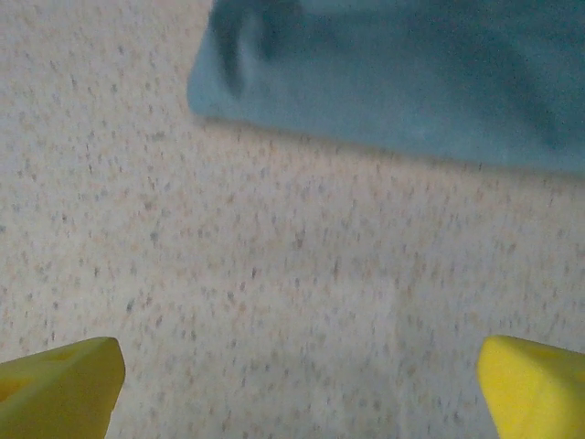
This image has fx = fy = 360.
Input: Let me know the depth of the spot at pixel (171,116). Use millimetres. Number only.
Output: 209
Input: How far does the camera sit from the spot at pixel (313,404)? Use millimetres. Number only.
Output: 155
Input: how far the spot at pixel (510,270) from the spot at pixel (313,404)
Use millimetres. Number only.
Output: 119
